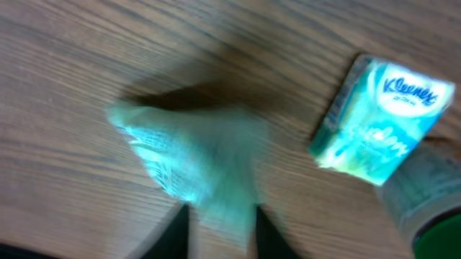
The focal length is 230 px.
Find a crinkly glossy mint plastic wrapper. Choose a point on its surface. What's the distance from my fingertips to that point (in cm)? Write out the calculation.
Where the fingertips would meet: pixel (227, 213), depth: about 9.5 cm
Crinkly glossy mint plastic wrapper: pixel (392, 101), depth: about 13.0 cm
Forward = object depth - fingertip depth = 13.0 - 9.5 = 3.5 cm
Right of the fingertips: about 9.3 cm
Down from the fingertips: about -5.0 cm
Total distance = sqrt(forward^2 + right^2 + down^2) = sqrt(3.5^2 + 9.3^2 + (-5.0)^2) = 11.1 cm
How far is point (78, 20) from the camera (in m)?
0.146
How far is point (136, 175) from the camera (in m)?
0.213
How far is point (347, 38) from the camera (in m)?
0.138
